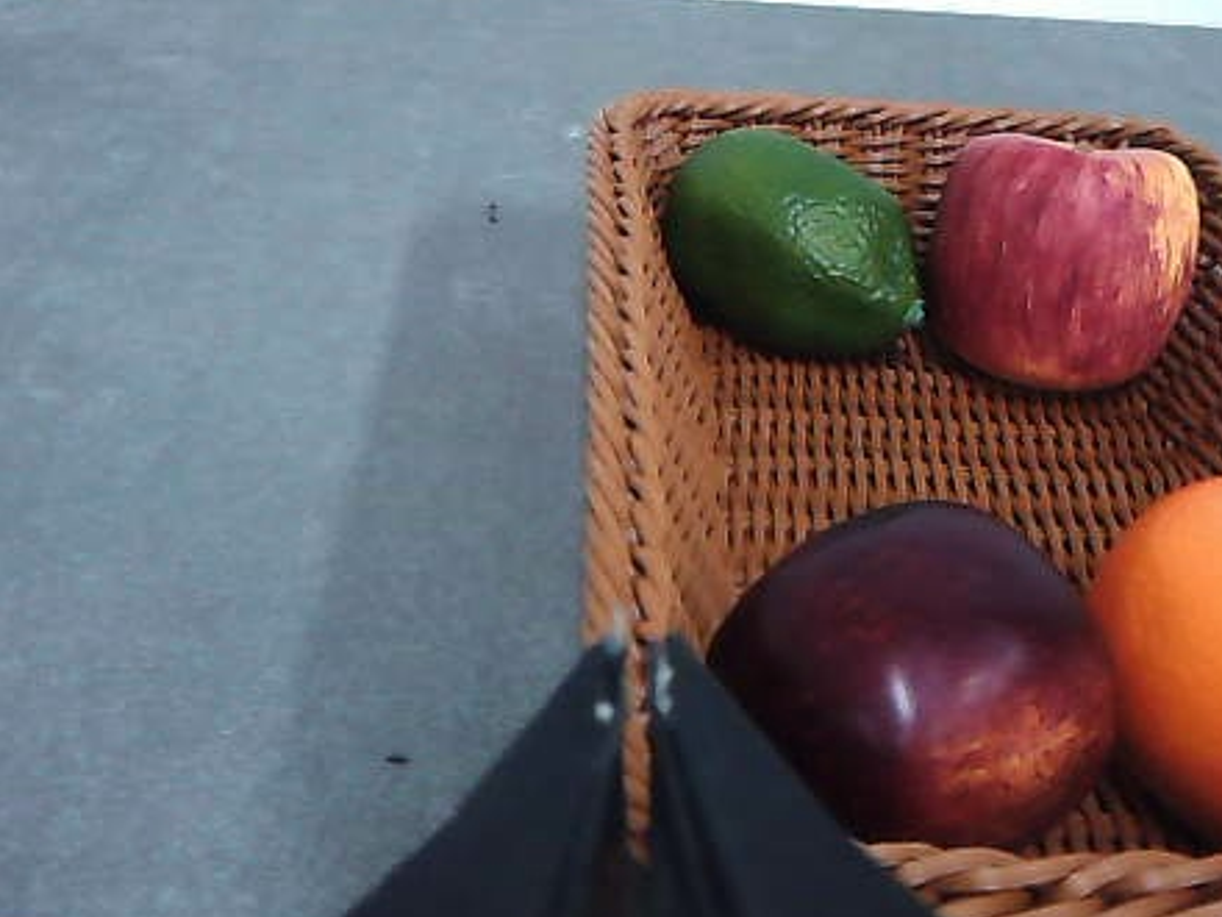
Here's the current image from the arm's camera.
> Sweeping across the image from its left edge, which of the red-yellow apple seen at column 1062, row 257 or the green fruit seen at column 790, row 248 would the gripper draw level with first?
the green fruit
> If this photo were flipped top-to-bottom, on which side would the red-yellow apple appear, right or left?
right
